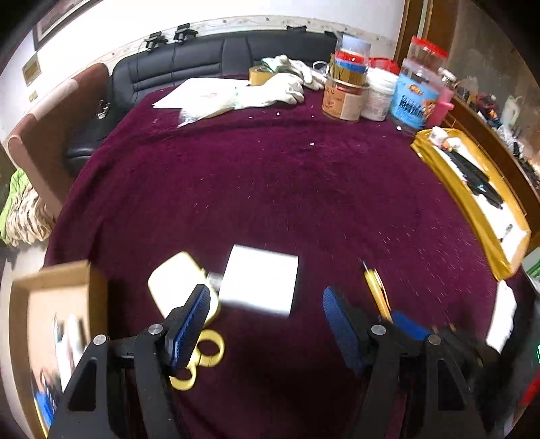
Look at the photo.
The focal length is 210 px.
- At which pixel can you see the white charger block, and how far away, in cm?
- x=260, y=280, 15.2 centimeters
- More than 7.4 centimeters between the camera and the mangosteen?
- The camera can't see the mangosteen from here.
